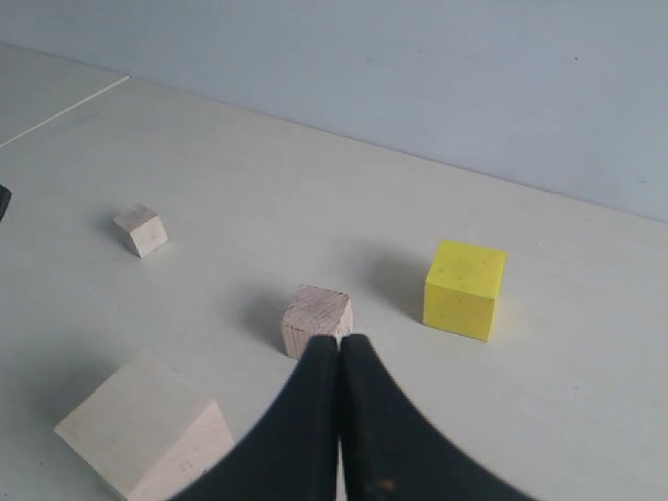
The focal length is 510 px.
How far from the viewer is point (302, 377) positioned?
94 mm

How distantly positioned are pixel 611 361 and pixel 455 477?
45.8 centimetres

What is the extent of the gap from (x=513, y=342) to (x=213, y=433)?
274 millimetres

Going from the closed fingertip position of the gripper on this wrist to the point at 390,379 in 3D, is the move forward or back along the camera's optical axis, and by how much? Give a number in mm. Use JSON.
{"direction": "back", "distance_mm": 27}

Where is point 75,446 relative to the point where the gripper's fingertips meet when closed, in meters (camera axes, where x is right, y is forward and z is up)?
(-0.173, 0.227, -0.111)

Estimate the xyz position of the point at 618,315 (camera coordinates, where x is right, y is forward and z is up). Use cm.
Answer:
(26.9, 48.8, -8.0)

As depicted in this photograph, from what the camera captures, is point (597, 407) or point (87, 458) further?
point (597, 407)

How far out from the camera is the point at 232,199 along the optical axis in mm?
672

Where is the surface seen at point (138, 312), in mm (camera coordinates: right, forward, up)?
(-201, 539, -86)

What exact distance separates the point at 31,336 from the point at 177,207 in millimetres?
224

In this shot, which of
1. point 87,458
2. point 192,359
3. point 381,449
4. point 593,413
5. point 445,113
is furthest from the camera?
point 445,113

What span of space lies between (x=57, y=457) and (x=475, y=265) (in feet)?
1.279

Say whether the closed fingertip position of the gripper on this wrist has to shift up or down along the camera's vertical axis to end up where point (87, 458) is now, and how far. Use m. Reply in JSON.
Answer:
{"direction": "down", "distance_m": 0.116}

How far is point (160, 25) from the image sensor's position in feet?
2.804

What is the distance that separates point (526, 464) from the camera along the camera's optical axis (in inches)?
15.42

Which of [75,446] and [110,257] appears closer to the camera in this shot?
[75,446]

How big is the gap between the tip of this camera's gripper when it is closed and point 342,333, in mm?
348

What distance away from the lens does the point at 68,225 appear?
0.657 meters

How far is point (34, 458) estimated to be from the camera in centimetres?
42.8

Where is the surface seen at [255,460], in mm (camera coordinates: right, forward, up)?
(-10, 69, -31)

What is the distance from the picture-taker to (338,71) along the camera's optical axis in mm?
705

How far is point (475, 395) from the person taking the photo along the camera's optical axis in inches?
17.24

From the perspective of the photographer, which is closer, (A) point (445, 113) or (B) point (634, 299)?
(B) point (634, 299)

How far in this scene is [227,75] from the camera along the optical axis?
0.836m

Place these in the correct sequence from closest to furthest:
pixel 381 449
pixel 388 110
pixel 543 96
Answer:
1. pixel 381 449
2. pixel 543 96
3. pixel 388 110

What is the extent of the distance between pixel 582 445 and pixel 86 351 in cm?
44.9
